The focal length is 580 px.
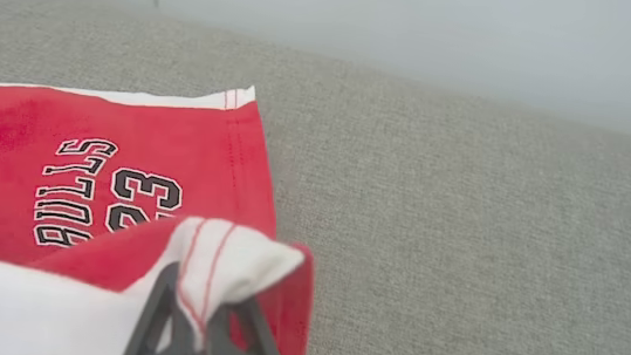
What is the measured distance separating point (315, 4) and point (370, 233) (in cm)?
27.9

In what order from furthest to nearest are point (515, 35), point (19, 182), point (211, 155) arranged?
point (515, 35) → point (211, 155) → point (19, 182)

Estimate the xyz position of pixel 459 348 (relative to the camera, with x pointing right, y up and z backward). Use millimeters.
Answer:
(61, -72, -247)

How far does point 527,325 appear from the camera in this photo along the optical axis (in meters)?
0.264

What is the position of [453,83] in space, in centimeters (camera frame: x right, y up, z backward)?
(11.4, 7.7, -52.6)

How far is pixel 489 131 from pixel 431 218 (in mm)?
91

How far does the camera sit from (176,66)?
331mm

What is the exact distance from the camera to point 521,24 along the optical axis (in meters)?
0.482

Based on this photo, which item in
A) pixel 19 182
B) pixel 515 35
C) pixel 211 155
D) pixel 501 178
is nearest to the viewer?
pixel 19 182

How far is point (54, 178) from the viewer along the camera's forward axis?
0.250 meters

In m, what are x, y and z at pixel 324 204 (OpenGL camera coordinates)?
(0.004, -0.013, -0.283)

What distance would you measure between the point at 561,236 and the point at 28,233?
255 mm

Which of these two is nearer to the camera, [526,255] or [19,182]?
[19,182]

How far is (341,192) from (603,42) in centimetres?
29.5

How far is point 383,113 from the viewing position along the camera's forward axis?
0.348m

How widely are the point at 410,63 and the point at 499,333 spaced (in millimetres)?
310

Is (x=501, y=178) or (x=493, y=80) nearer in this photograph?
(x=501, y=178)

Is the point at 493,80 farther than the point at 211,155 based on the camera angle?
Yes

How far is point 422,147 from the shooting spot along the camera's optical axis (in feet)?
1.092

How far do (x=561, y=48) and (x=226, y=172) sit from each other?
1.068 ft

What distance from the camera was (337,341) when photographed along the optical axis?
235 millimetres

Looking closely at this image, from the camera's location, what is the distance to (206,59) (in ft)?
1.126

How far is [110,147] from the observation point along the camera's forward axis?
0.269 metres
